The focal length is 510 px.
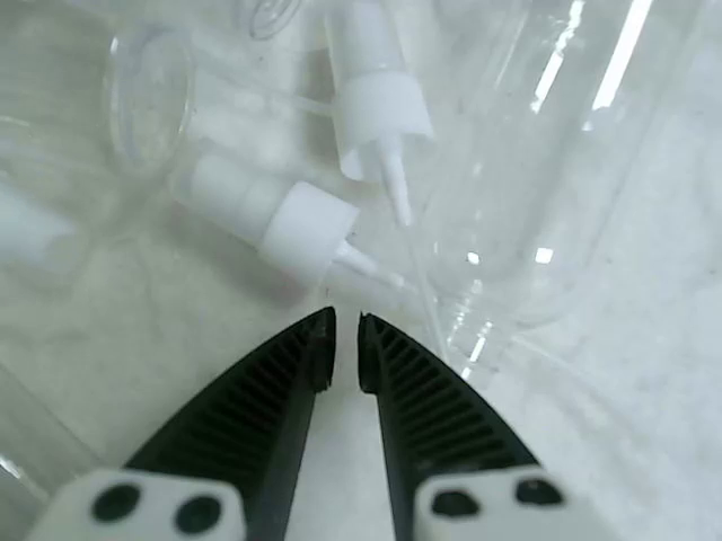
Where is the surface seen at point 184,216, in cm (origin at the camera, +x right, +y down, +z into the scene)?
(-5.4, -1.6, 14.7)

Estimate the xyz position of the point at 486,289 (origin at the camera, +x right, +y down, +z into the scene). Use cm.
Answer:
(3.5, 0.6, 15.4)

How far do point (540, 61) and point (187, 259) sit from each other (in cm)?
12.5

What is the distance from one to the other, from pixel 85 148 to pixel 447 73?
108 mm

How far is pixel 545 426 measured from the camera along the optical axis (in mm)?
151

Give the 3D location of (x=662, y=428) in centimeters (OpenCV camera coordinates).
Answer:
(8.8, 4.7, 15.3)

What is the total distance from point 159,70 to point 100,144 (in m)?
0.03

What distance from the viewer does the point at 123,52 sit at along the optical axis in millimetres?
148

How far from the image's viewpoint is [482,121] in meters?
0.16

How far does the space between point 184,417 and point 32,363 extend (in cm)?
7.7

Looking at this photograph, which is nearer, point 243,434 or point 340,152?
point 243,434

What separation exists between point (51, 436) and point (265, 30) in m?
0.13

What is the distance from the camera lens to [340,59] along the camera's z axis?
0.15 metres

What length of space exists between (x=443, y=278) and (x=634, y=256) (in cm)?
5.9

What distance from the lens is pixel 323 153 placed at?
15.5 cm

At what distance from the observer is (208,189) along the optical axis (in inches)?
5.58

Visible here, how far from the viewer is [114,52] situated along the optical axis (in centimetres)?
14.8

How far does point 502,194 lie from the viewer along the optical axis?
158 millimetres

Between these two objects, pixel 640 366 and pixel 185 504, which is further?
pixel 640 366

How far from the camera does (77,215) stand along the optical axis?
0.14 m

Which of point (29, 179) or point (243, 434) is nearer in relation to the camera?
point (243, 434)
